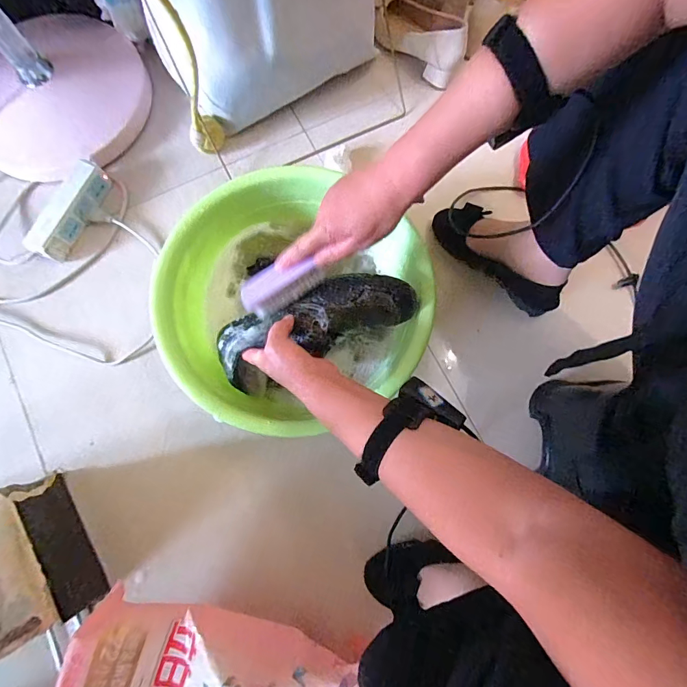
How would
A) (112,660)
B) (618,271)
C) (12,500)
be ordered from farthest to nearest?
(618,271) → (12,500) → (112,660)

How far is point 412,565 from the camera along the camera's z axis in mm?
528

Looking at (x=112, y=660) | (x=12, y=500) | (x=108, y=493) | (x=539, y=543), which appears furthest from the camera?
(x=108, y=493)

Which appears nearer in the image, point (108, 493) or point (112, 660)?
point (112, 660)

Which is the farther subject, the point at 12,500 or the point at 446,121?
the point at 12,500

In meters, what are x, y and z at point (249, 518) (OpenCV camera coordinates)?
(-0.149, 0.277, 0.625)

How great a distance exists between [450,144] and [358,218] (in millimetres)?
103

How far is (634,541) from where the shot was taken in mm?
229

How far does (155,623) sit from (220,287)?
41.9cm

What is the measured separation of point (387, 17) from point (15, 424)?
936 mm

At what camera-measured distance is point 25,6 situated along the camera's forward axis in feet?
2.264

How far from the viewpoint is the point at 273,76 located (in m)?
0.596

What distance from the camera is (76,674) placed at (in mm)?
392

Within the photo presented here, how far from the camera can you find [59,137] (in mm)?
679

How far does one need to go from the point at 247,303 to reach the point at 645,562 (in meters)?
0.400

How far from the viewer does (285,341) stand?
0.418 meters

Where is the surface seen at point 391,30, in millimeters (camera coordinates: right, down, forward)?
(86, -561, 709)

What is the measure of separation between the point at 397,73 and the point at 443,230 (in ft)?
1.061

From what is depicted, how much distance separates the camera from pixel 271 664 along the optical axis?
0.434m

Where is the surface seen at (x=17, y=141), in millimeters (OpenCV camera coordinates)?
(-547, -339, 664)

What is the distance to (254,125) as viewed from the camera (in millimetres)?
714

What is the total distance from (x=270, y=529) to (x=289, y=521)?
0.108ft

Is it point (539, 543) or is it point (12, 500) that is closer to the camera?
point (539, 543)
